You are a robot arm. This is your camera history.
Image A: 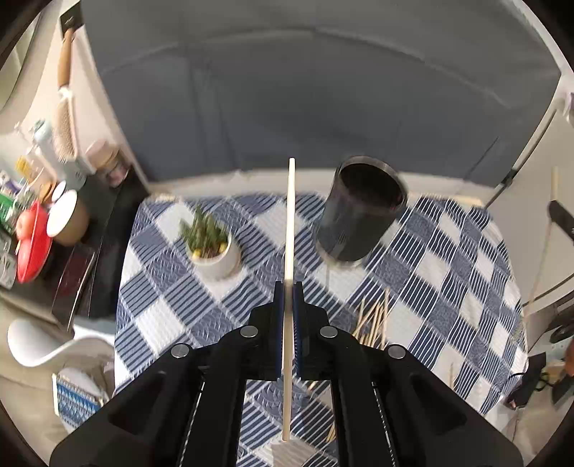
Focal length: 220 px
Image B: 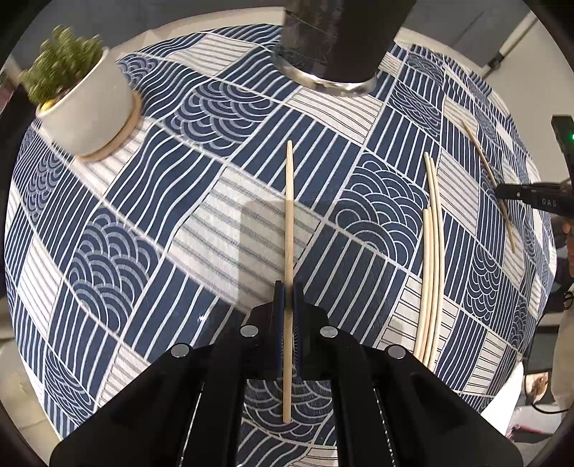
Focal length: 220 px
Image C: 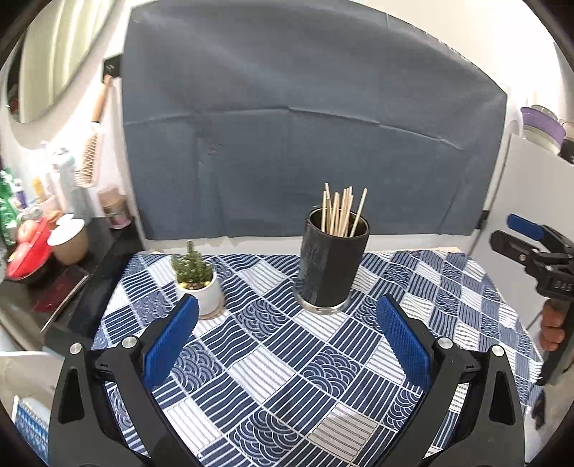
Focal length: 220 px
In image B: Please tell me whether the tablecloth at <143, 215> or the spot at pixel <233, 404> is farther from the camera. tablecloth at <143, 215>
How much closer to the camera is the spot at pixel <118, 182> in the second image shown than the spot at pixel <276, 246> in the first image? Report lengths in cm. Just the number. 26.7
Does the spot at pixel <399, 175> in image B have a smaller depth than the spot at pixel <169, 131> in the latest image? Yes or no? Yes.
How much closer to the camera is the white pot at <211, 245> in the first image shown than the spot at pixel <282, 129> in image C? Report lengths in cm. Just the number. 11.2
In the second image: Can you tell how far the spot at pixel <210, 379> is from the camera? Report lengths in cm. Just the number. 5.2
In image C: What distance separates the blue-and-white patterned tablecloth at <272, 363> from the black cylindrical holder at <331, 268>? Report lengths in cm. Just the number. 17.1
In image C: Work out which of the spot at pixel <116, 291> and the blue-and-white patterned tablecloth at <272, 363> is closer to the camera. blue-and-white patterned tablecloth at <272, 363>
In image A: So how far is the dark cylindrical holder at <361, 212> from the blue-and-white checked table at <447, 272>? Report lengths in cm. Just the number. 30.8
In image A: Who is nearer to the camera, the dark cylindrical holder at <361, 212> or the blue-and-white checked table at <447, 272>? dark cylindrical holder
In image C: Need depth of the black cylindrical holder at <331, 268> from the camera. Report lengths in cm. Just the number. 32.7
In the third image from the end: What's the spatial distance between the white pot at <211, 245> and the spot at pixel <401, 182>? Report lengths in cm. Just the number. 28.3
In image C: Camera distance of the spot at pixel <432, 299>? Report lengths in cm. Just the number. 40.8
